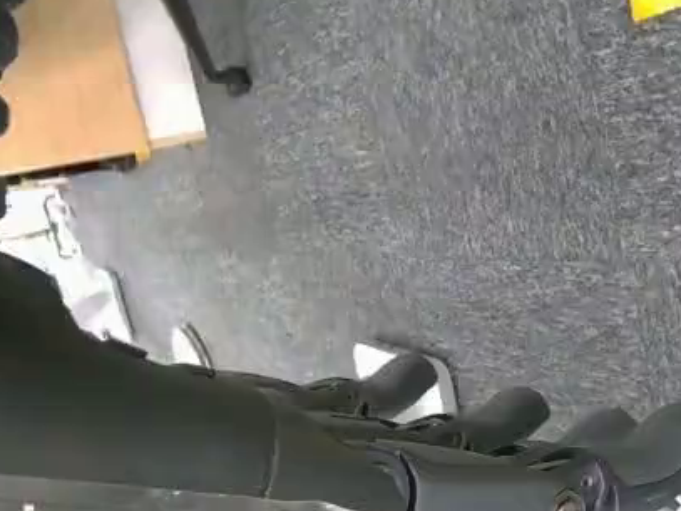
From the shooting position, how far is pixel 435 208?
3.573 feet

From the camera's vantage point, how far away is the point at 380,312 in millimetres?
1322

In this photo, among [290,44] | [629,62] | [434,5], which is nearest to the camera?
[629,62]

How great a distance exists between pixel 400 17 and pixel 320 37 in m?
0.251

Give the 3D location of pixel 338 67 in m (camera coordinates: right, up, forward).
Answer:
(0.002, 0.315, 1.237)

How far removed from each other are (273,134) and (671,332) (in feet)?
3.239

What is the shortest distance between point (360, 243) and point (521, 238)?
0.439 meters

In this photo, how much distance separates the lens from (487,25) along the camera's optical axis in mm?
885

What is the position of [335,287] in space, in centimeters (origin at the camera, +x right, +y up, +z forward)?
(-0.3, -6.2, 146.0)

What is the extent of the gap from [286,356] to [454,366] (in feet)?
2.296

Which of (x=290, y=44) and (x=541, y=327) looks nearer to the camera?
(x=541, y=327)

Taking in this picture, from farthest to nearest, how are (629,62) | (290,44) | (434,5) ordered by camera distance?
(290,44)
(434,5)
(629,62)

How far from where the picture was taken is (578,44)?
76.3 cm

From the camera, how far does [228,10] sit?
5.162 feet

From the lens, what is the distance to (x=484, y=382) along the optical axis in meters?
1.093

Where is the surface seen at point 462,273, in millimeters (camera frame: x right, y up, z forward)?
(184, -27, 1068)

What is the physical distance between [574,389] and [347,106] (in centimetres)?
61.1

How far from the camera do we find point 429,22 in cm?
98.8

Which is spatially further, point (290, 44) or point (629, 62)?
point (290, 44)

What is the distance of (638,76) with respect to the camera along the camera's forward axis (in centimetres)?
70.4

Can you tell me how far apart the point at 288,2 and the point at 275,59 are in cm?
13.3

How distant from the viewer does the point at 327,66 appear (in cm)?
126.8

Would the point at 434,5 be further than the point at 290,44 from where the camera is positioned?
No
